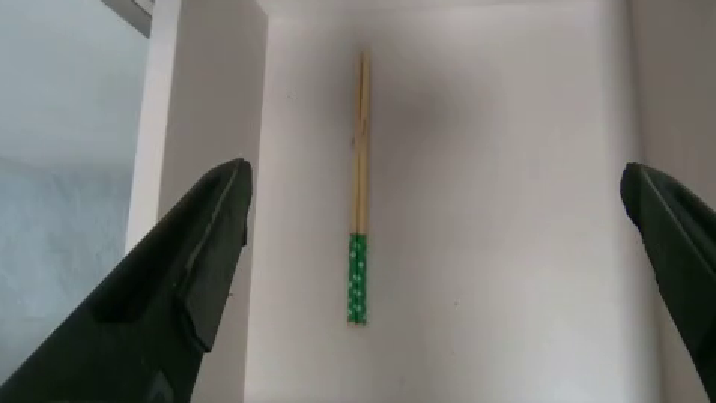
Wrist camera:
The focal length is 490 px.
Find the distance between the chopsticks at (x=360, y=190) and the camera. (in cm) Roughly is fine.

~41 centimetres.

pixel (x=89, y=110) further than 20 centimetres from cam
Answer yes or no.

Yes.

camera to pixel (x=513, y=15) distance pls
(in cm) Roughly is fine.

~40 centimetres.

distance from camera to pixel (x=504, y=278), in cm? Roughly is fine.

~38 centimetres.

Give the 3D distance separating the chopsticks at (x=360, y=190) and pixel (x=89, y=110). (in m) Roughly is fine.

~0.27 metres.

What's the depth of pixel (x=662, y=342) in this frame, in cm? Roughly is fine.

~34 centimetres.

